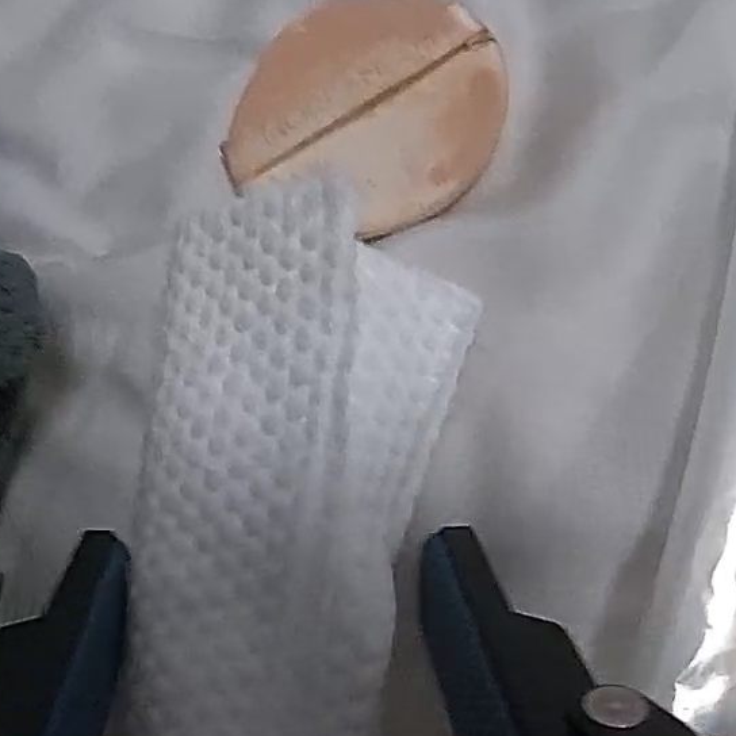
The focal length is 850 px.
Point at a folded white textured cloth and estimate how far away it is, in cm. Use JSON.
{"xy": [275, 564], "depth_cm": 11.3}
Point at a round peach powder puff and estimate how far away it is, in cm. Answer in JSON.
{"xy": [378, 118], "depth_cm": 14.5}
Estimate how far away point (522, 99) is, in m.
0.142
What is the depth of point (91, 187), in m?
0.166
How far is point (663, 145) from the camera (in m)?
0.129
